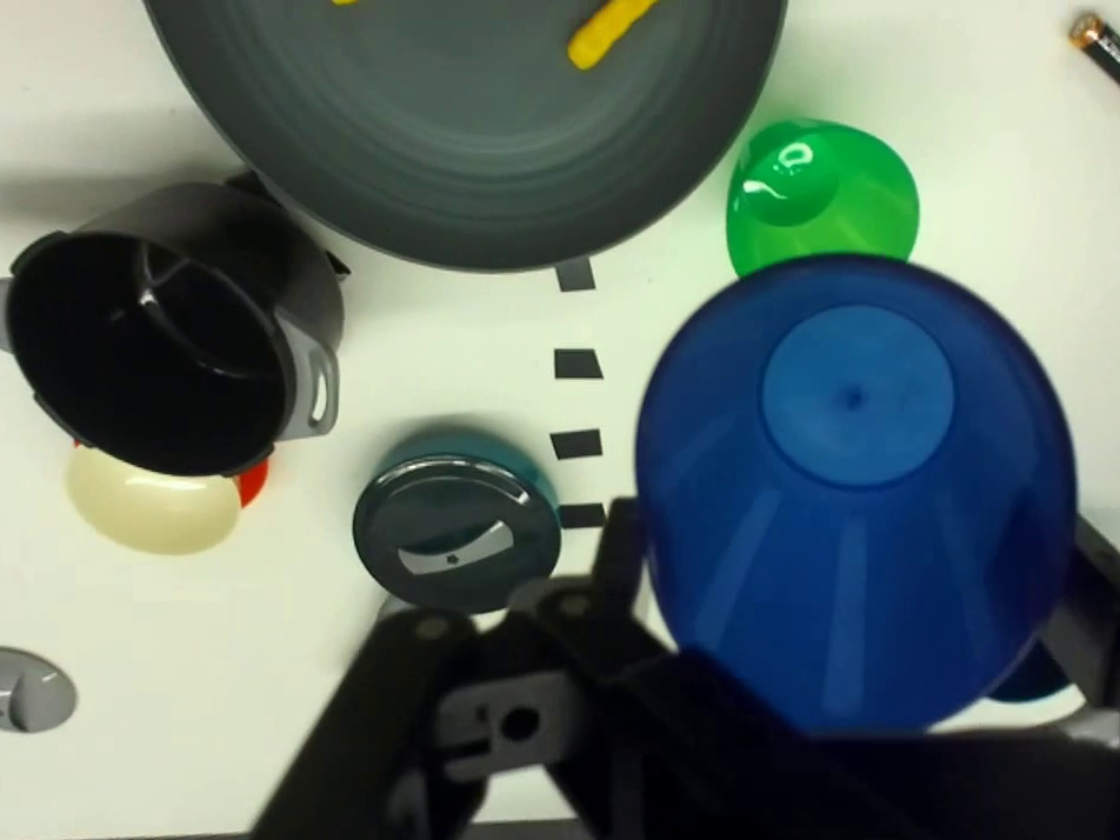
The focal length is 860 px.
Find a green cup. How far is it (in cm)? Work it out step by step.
Position in the image: (848, 212)
Endpoints: (727, 201), (915, 183)
Apparent size = √((915 - 727)² + (201 - 183)²) = 189 px
Actual size ≈ 8.1 cm
Depth = focal length × actual size / apparent size = 860 × 8.1 / 189 = 36.9 cm
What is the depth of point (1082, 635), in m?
0.135
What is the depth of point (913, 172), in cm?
41.1
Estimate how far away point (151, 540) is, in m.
0.451
